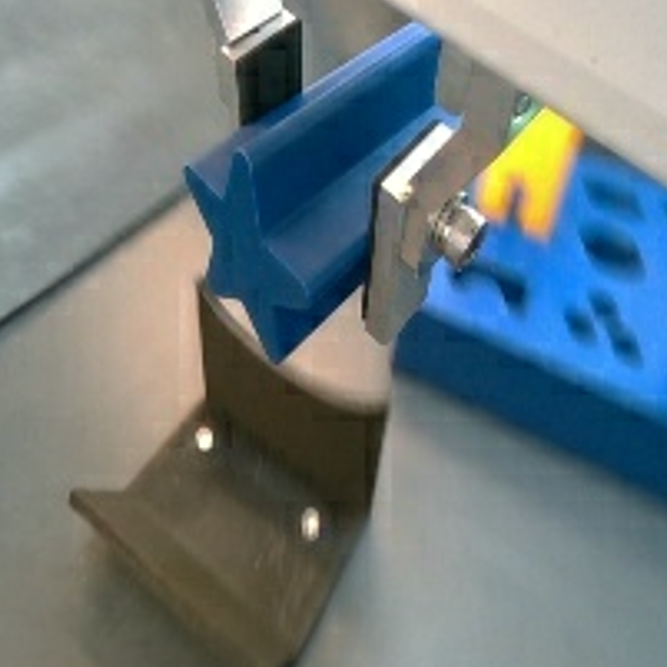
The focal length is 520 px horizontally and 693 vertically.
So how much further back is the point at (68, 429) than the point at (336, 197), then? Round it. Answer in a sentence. The point at (68, 429) sits deeper in the scene than the point at (336, 197), by 17cm.
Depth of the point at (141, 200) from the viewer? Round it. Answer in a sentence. The point at (141, 200) has a depth from the camera of 44cm.
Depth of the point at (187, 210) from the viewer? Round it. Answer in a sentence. In this image, the depth of the point at (187, 210) is roughly 46cm.
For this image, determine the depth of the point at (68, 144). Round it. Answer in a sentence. The z-distance from the camera to the point at (68, 144) is 40cm.
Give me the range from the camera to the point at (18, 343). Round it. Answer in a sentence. The estimated depth of the point at (18, 343) from the camera is 35cm.
